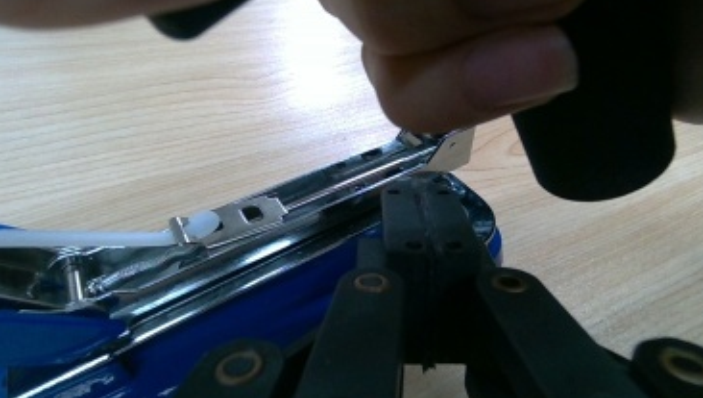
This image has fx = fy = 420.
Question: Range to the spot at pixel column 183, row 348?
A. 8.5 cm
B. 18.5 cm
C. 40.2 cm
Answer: A. 8.5 cm

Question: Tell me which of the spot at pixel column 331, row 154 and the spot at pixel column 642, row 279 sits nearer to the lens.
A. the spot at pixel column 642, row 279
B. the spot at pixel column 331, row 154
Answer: A. the spot at pixel column 642, row 279

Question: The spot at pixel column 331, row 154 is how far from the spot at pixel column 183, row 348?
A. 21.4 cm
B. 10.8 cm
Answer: B. 10.8 cm

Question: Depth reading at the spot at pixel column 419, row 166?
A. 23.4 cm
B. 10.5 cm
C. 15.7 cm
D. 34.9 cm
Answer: B. 10.5 cm

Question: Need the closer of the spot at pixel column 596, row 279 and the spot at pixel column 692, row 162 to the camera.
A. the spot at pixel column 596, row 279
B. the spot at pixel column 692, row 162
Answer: A. the spot at pixel column 596, row 279

